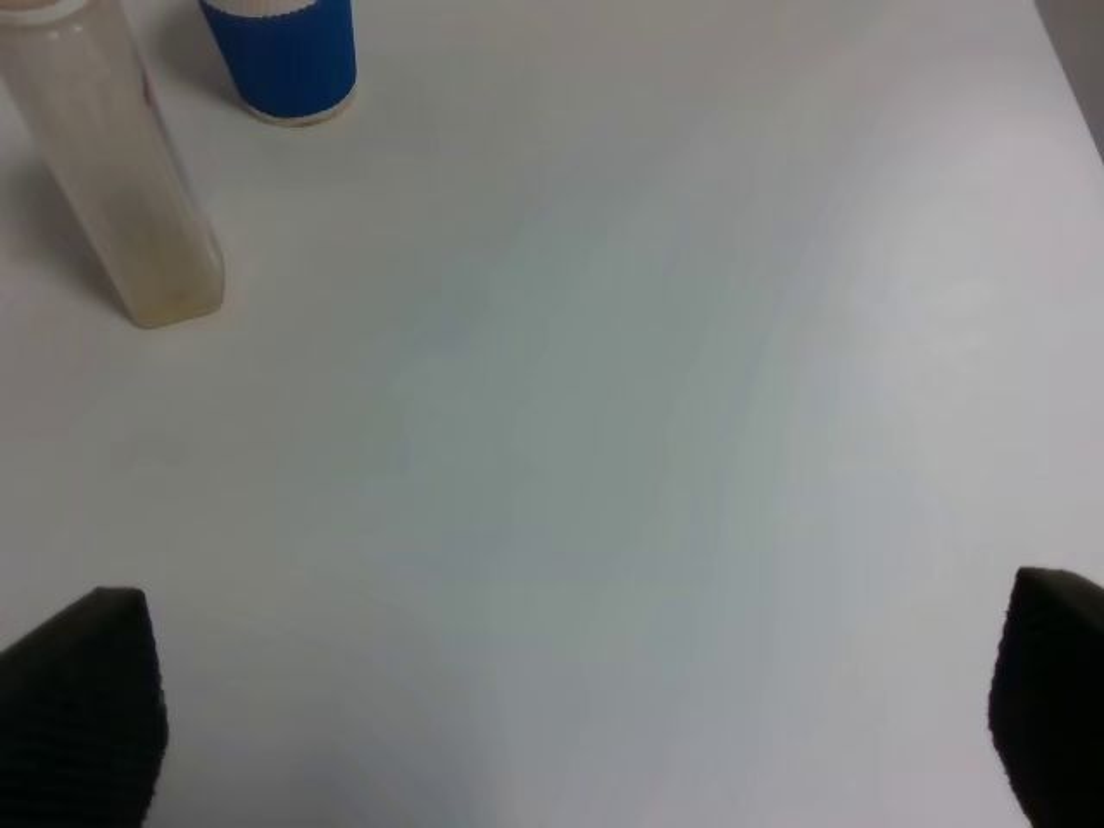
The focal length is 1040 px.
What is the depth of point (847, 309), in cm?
44.1
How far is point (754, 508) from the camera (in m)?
0.382
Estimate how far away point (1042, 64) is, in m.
0.542
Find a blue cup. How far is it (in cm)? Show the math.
Location: (278, 50)
Endpoints: (225, 62), (356, 62)
Size in pixels = 356 - 225 = 131 px
Real size ≈ 5.9 cm
Distance from the camera = focal length * real size / size in pixels = 1040 * 5.9 / 131 = 46.8 cm
